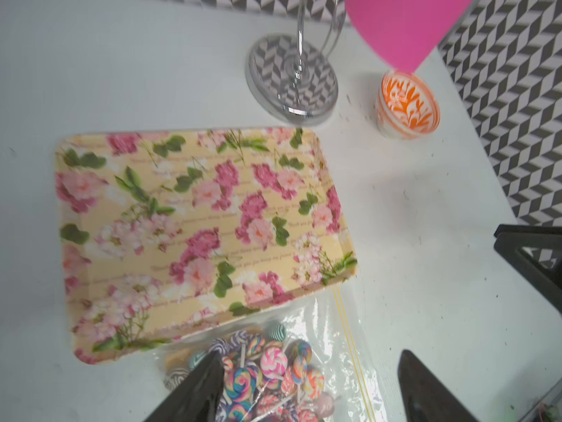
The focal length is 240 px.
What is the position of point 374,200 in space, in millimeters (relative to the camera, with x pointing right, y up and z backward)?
(153, 15, -376)

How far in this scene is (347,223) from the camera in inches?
13.79

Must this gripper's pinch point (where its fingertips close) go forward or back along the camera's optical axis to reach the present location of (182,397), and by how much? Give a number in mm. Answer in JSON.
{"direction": "back", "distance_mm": 27}

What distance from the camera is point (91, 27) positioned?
348 mm

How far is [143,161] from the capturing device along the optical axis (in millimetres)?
297

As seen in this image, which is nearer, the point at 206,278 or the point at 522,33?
the point at 206,278

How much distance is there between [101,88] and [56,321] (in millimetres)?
263

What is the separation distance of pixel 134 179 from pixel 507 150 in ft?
2.32

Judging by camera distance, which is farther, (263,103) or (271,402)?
(263,103)

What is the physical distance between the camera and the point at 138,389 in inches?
8.85

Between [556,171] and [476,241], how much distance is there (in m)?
0.22

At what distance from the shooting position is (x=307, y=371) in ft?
0.88

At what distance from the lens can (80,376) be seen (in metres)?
0.22

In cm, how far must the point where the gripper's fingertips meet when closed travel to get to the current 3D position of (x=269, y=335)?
19.5

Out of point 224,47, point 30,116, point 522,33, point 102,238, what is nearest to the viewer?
point 102,238

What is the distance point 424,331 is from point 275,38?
474mm

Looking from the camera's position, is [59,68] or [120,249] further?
[59,68]

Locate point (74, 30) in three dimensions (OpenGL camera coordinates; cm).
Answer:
(-27.8, 22.8, -34.0)

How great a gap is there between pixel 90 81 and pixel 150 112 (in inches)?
3.07

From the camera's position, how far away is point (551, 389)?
0.35m

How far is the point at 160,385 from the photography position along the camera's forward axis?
0.755 feet

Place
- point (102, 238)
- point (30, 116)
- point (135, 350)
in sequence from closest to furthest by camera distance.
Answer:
point (135, 350) → point (102, 238) → point (30, 116)

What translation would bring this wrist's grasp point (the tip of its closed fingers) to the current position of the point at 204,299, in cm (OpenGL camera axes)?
(-8.8, -3.9, -16.9)

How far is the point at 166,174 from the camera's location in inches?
11.73

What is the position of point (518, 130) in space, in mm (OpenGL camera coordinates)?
(502, 159, -480)

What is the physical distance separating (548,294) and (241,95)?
0.41 meters

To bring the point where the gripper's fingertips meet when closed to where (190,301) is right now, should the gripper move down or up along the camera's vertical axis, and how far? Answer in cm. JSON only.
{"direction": "down", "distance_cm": 3.9}
